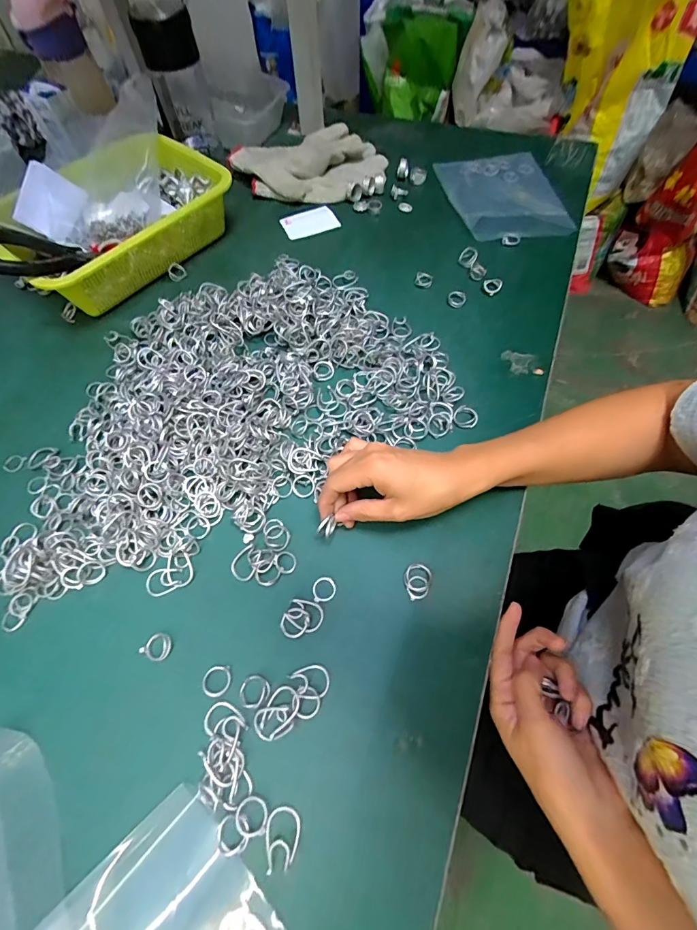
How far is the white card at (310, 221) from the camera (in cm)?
57.0
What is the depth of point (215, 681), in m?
0.299
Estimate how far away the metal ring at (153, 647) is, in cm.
31.7
